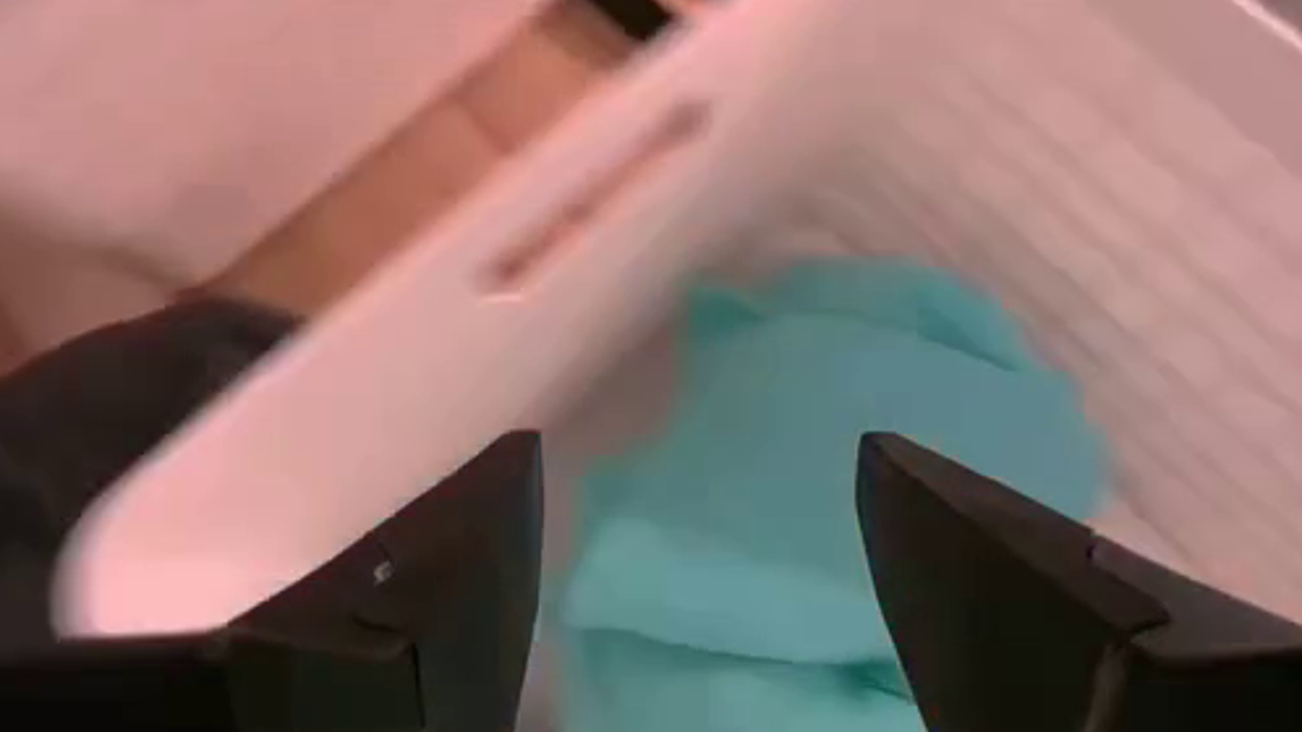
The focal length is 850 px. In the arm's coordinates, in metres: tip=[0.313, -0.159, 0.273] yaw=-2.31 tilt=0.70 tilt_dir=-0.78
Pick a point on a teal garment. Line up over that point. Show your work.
Teal garment: at (835, 477)
Going straight down, the gripper lands at: (648, 562)
Offset right in the picture: about 0.063 m
Offset up in the picture: about 0.029 m
Picture right, in the arm's axes = (cos(yaw), sin(yaw)) = (cos(-2.31), sin(-2.31)) = (-0.674, -0.739)
Picture up, in the arm's axes = (-sin(yaw), cos(yaw)) = (0.739, -0.674)
Move = offset right * picture right + offset up * picture up = 0.063 * (-0.674, -0.739) + 0.029 * (0.739, -0.674) = (-0.021, -0.066) m
Target = tip + move = (0.313, -0.159) + (-0.021, -0.066) = (0.292, -0.225) m
Distance to move = sqrt((-0.021)^2 + (-0.066)^2) = 0.069 m
Lined up before moving (within 0.02 m)? 0.069 >= 0.02, so no
